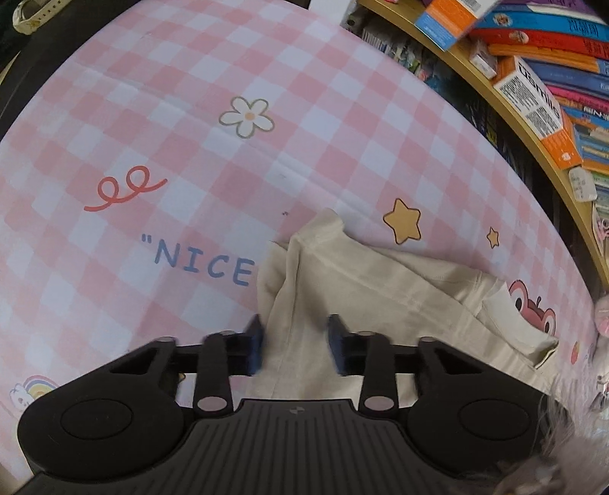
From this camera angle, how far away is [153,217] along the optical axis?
15.8cm

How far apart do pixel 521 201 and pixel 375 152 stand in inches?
7.66

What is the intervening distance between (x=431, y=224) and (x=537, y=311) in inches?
7.46

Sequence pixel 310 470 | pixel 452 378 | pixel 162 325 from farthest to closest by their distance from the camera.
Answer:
pixel 162 325 > pixel 452 378 > pixel 310 470

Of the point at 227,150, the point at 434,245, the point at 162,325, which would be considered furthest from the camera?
the point at 434,245

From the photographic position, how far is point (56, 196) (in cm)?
14.2

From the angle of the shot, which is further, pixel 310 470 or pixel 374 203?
pixel 374 203

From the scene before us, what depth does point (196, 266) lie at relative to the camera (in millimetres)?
160

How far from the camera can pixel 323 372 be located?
14.2cm

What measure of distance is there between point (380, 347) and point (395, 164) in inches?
6.30

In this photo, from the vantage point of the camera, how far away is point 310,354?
148 mm

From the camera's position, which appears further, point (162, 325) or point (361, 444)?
point (162, 325)

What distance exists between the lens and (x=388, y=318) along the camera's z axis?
16.5 centimetres

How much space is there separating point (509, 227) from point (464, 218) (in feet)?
0.237

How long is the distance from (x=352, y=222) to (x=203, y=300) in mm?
107

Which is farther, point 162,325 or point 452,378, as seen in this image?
point 162,325

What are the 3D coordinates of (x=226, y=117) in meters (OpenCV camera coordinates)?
(-0.047, -0.094, 0.175)

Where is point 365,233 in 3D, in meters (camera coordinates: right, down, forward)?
(0.047, -0.014, 0.187)

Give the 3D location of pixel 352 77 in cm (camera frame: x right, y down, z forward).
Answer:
(4.8, -14.9, 20.3)

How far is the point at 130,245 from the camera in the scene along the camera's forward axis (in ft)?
0.501

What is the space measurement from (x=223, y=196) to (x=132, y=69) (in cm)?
14.1

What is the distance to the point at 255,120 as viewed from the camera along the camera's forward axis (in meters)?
0.179

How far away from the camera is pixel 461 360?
2.80 inches
